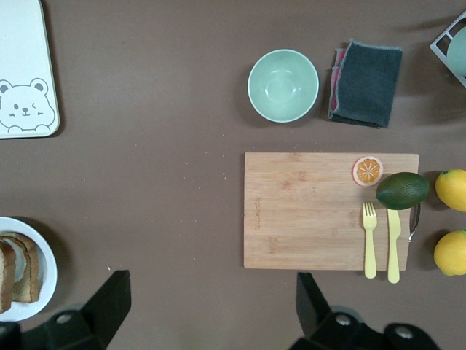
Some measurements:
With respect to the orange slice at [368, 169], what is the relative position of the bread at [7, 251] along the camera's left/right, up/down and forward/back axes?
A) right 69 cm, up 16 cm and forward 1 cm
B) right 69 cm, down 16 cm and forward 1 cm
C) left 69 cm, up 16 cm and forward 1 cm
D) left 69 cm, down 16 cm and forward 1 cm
D
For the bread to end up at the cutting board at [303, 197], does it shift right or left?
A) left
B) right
B
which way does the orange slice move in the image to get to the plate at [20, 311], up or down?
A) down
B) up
A
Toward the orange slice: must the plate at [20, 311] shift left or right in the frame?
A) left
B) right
B
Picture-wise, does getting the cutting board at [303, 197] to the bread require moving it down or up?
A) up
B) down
B
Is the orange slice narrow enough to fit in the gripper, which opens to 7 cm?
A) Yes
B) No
A
